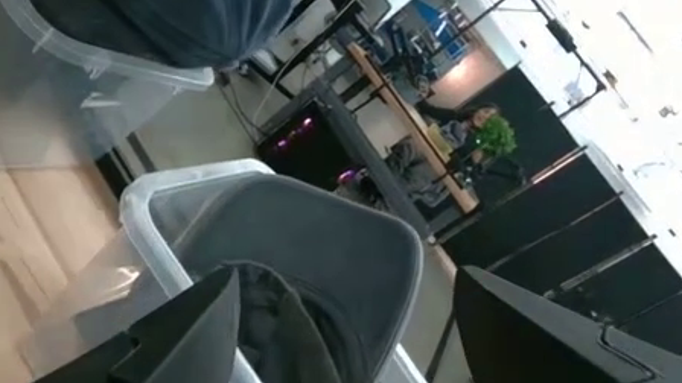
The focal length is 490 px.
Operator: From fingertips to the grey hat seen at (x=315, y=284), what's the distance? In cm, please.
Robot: It measures 25.2 centimetres.
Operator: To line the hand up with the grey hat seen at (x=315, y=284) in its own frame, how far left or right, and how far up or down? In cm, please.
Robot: It's 0.7 centimetres left and 12.7 centimetres down in the gripper's frame.
